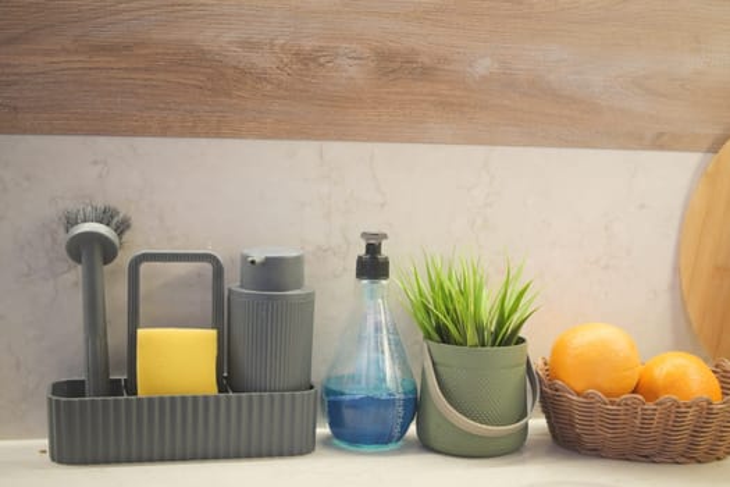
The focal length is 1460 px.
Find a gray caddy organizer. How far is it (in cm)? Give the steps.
Position in the image: (175, 413)
Endpoints: (47, 408), (314, 408)
Size in pixels = 314 − 47 = 267 px
True size ≈ 24.3 cm
Distance from the camera = focal length × true size / size in pixels = 1460 × 24.3 / 267 = 132.9 cm
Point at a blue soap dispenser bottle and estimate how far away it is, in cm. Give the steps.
Position in the image: (370, 366)
Endpoints: (367, 450), (373, 233)
Size in pixels = √((373 − 367)² + (450 − 233)²) = 217 px
True size ≈ 20.6 cm
Distance from the camera = focal length × true size / size in pixels = 1460 × 20.6 / 217 = 138.6 cm
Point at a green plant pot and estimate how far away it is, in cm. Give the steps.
Position in the image: (474, 400)
Endpoints: (419, 437), (529, 362)
Size in pixels = √((529 − 419)² + (437 − 362)²) = 133 px
True size ≈ 12.5 cm
Distance from the camera = focal length × true size / size in pixels = 1460 × 12.5 / 133 = 137.2 cm
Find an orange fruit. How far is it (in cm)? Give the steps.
Position in the image: (677, 379)
Endpoints: (638, 376), (719, 381)
Size in pixels = √((719 − 638)² + (381 − 376)²) = 81 px
True size ≈ 7.7 cm
Distance from the camera = focal length × true size / size in pixels = 1460 × 7.7 / 81 = 138.8 cm
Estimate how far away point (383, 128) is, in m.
1.442
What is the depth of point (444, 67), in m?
1.443
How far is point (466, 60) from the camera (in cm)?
144.7
